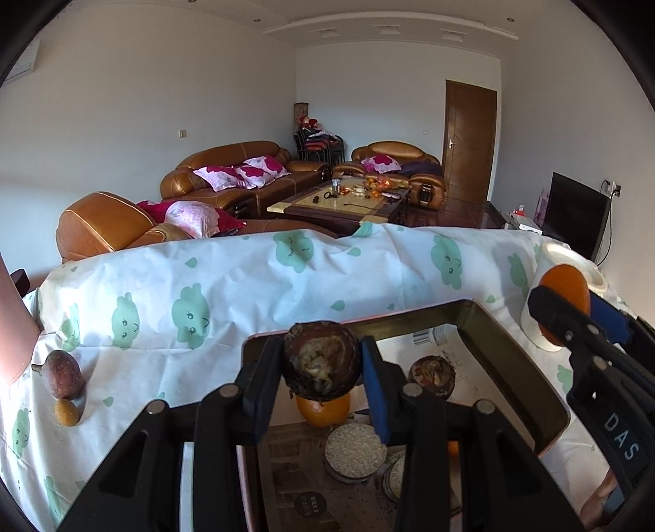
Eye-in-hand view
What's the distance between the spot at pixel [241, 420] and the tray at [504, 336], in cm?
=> 19.5 cm
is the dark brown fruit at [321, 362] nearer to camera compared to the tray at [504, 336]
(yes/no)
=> Yes
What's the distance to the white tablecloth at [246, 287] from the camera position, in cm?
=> 23.4 cm
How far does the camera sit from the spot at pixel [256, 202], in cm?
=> 214.3 cm
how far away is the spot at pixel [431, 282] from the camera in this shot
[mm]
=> 250 mm
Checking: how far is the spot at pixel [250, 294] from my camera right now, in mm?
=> 236 mm
